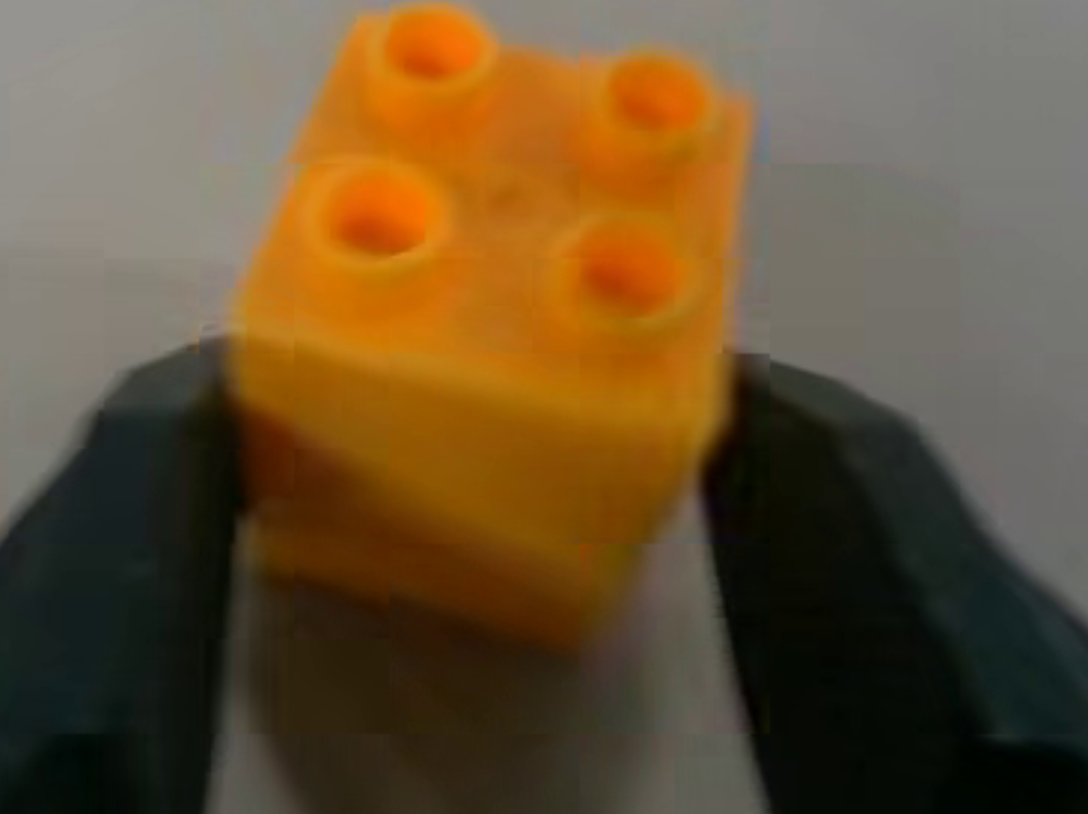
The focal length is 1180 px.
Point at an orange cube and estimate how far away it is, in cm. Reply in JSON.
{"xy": [480, 313], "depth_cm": 8.3}
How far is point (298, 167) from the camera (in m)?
0.09
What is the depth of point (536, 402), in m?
0.08
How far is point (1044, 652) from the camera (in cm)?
6.3
